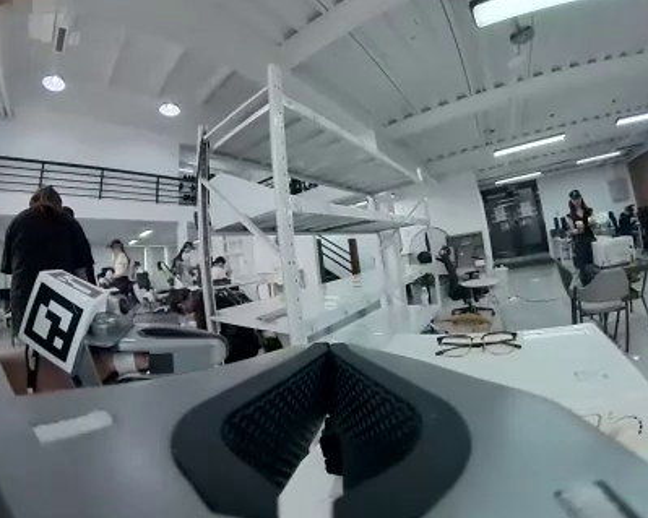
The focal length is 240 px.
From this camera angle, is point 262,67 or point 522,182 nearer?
point 262,67

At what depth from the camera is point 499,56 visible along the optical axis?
1554 millimetres

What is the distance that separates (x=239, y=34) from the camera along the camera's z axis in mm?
1223

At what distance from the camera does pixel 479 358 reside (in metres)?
0.352

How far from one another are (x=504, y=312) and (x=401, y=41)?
11.865ft

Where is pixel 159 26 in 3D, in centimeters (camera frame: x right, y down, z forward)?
(-99.6, -131.0, 90.1)

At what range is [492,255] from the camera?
4654mm

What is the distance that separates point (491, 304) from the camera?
11.101 ft

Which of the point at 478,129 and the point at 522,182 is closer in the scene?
the point at 478,129

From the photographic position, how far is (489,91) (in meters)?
2.116

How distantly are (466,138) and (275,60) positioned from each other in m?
3.481

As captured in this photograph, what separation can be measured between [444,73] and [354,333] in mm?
2617

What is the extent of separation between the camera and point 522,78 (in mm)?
1838

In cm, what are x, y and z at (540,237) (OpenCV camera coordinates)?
(442.7, -30.1, 401.8)

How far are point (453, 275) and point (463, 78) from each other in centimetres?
248.7

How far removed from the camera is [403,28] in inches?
53.40

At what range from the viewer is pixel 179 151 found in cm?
602.8

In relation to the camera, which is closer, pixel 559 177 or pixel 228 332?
pixel 228 332

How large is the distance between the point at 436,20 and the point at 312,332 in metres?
2.279

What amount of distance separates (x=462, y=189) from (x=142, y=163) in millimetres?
7787

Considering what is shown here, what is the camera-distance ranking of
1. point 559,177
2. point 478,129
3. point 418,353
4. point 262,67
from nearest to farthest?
point 418,353, point 262,67, point 478,129, point 559,177

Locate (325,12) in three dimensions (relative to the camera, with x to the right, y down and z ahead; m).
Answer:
(-0.009, -1.689, 1.195)

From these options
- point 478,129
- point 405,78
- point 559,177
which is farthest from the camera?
point 559,177
